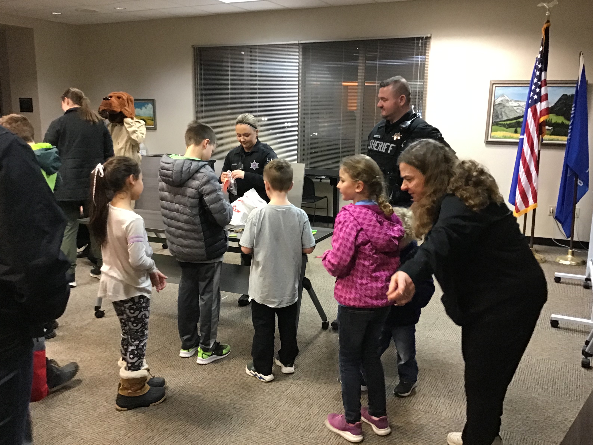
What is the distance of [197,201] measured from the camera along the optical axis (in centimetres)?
261

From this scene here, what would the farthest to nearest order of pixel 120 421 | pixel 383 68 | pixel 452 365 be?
pixel 383 68 > pixel 452 365 > pixel 120 421

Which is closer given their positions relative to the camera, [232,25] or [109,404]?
[109,404]

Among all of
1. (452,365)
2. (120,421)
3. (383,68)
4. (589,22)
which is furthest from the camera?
(383,68)

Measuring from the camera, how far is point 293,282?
2.52 meters

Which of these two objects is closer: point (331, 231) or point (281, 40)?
point (331, 231)

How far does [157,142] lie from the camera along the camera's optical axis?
7786 millimetres

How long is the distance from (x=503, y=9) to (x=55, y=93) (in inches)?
267

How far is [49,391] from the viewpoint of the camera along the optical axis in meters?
2.50

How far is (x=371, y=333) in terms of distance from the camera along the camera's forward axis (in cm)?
208

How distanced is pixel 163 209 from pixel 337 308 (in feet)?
4.11

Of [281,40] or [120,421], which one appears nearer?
[120,421]

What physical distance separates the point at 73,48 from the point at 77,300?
592 cm

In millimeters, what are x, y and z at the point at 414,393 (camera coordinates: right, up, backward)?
(625, -903, -2505)

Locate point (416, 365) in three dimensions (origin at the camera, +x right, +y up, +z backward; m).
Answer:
(0.63, -0.75, -2.51)

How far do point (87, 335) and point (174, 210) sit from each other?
1.22 meters

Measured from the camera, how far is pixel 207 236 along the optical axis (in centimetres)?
267

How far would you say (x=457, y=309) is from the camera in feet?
5.56

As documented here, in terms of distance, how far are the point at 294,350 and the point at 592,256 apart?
9.80ft

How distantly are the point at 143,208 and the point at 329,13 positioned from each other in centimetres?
389

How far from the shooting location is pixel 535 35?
527 centimetres

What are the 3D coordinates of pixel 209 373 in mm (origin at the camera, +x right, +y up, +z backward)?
(-493, -859, -2706)

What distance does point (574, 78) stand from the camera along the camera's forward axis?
521cm
